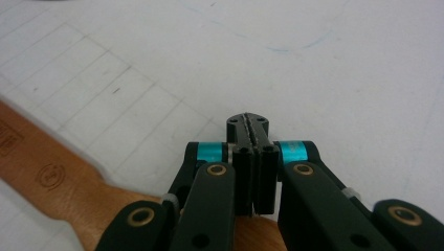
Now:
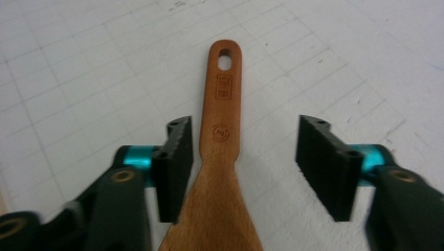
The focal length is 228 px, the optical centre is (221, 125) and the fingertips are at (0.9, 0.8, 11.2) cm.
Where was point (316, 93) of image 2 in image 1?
[107, 144]
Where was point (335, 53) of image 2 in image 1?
[139, 72]
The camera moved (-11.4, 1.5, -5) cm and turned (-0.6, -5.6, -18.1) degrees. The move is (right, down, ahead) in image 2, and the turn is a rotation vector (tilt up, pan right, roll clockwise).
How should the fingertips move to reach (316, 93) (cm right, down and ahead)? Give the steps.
Same point in image 1: (107, 144)
Lens distortion: small
Corrected for the turn = (107, 144) rotated by (0.6, 5.6, 18.1) degrees = (133, 109)
Disparity in x = 133 - 316 = -183 px
Pixels from centre = 133 - 221 = -88 px
Depth = (focal length × move right - pixels from centre × move ahead) / disparity = (228 × (-11.4) - (-88) × (-5)) / (-183) = (-2599.2 - 440) / (-183) = -3039.2 / (-183) = 16.6 cm
Right of the camera = (x - centre x) × depth / focal length = (316 - 221) × 16.6 / 228 = 6.9 cm
Down from the camera = (y - centre y) × depth / focal length = (93 - 125) × 16.6 / 228 = -2.3 cm
Offset = (right, down, depth) - fingertips = (6.9, -2.3, 16.6) - (0.9, 0.8, 11.2) = (6.0, -3.1, 5.4) cm
Would the fingertips close on that exact spot? no
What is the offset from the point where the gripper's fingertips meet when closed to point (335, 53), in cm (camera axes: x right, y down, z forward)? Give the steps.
Same point in image 1: (139, 72)
Lens distortion: small
Corrected for the turn = (139, 72) rotated by (0.6, 5.6, 18.1) degrees = (183, 52)
Disparity in x = 183 - 335 = -152 px
Pixels from centre = 183 - 221 = -38 px
Depth = (focal length × move right - pixels from centre × move ahead) / disparity = (228 × (-11.4) - (-38) × (-5)) / (-152) = (-2599.2 - 190) / (-152) = -2789.2 / (-152) = 18.3 cm
Right of the camera = (x - centre x) × depth / focal length = (335 - 221) × 18.3 / 228 = 9.2 cm
Down from the camera = (y - centre y) × depth / focal length = (53 - 125) × 18.3 / 228 = -5.8 cm
Offset = (right, down, depth) - fingertips = (9.2, -5.8, 18.3) - (0.9, 0.8, 11.2) = (8.3, -6.6, 7.1) cm
Would the fingertips close on that exact spot? no
